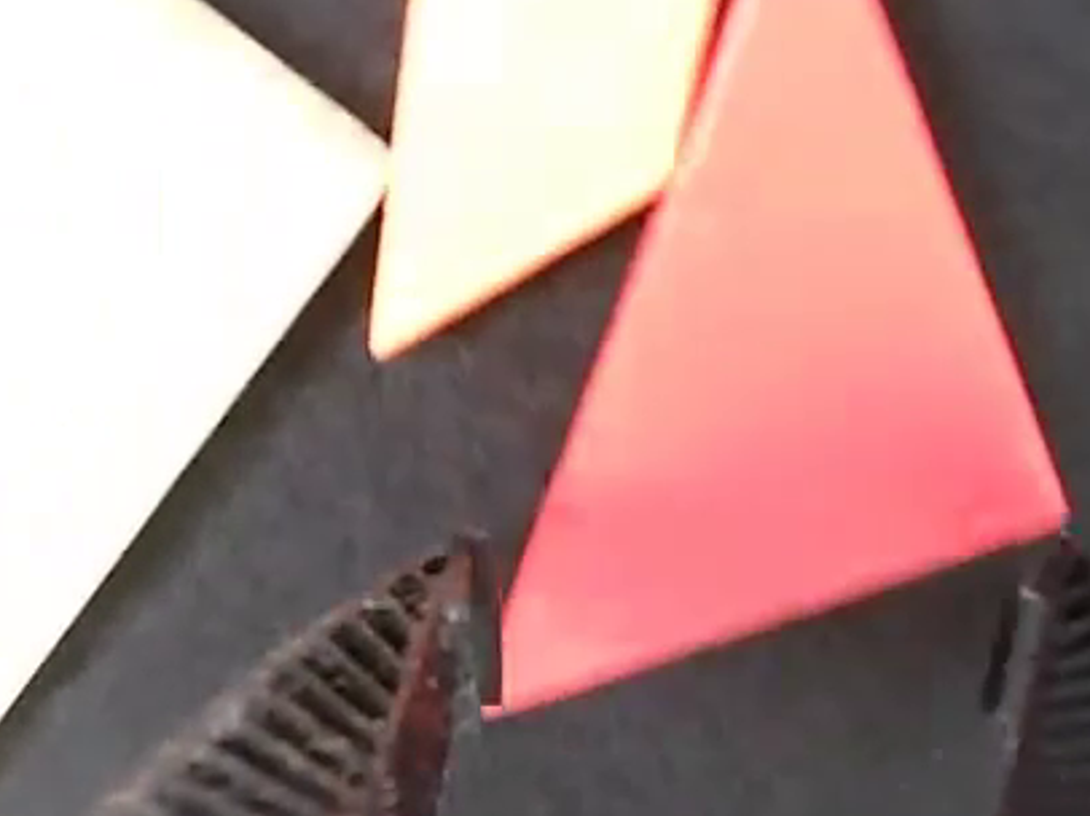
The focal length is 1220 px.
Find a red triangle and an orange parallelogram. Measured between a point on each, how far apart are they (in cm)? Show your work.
Red triangle: at (793, 371), depth ≈ 12.5 cm
Orange parallelogram: at (549, 38), depth ≈ 10.8 cm
Offset across the image ≈ 3.8 cm
Depth offset = 12.5 - 10.8 = 1.7 cm
Distance = √(offset across the image² + depth offset²) = √(3.8² + 1.7²) = 4.2 cm
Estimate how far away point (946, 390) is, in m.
0.12
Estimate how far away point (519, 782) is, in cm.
16.3
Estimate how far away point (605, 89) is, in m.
0.11
